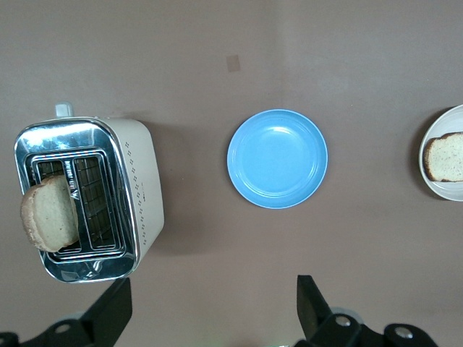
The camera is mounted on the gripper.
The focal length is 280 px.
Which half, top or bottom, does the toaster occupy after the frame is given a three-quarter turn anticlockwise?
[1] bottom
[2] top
2
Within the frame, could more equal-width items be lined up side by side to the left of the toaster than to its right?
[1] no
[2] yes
1
